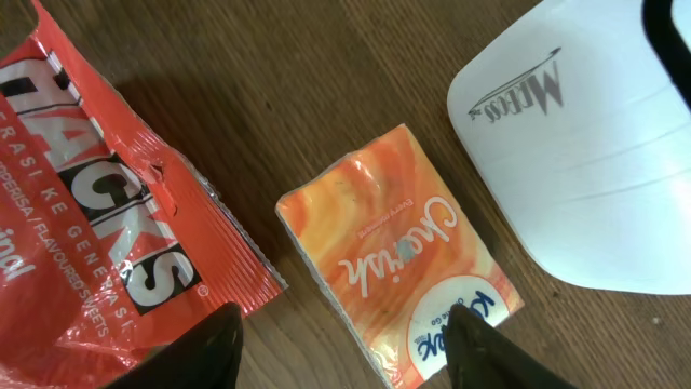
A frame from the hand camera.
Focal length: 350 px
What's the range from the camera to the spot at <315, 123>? Approx. 14.2cm
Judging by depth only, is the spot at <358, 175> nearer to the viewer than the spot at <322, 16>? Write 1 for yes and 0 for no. 1
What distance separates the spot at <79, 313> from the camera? Approx. 10.2cm
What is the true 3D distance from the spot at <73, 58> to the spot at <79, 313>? Approx. 7.9cm
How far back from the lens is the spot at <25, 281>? Approx. 9.8cm
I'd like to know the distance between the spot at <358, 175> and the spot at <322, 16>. Approx. 7.9cm
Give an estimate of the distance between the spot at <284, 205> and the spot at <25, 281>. Approx. 7.6cm
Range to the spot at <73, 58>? Approx. 11.0cm
